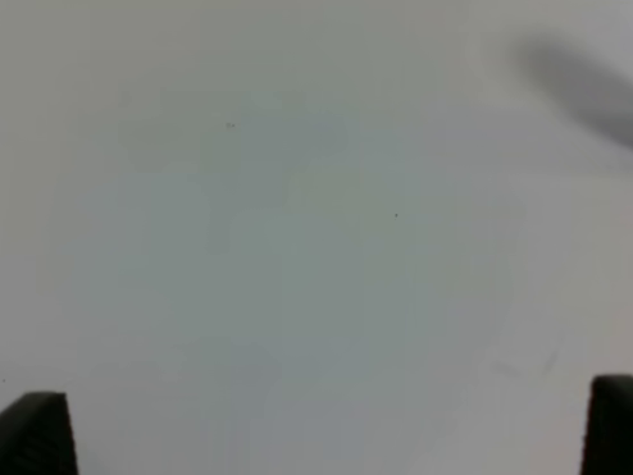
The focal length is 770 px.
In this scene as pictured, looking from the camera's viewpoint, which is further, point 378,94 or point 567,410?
point 378,94

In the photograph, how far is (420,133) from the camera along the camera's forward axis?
1.575 ft

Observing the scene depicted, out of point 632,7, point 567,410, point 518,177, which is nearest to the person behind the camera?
point 567,410

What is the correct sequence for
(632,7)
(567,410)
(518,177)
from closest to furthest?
(567,410)
(518,177)
(632,7)

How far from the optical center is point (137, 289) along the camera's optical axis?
1.272 feet

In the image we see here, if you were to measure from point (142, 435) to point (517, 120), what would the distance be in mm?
426

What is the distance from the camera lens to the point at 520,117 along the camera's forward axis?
1.635 feet

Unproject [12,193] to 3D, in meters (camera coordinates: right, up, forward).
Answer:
(-0.166, 0.024, 0.421)

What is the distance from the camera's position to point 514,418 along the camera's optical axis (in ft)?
0.367

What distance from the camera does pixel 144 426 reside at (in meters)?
0.110

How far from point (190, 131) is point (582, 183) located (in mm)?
234

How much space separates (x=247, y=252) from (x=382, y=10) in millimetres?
243

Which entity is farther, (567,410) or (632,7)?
(632,7)

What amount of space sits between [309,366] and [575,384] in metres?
0.127

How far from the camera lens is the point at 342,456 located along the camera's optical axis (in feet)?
1.120

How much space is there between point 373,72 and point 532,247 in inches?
6.45

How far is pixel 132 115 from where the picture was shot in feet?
1.536

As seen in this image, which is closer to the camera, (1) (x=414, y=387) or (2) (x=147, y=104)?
(1) (x=414, y=387)

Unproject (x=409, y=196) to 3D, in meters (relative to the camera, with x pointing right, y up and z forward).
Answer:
(0.053, 0.023, 0.446)

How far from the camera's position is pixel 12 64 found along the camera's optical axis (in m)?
0.488

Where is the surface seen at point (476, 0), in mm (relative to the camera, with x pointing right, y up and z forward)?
(116, 173, 578)

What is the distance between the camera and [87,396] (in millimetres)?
348

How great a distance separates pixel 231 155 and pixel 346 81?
0.102m
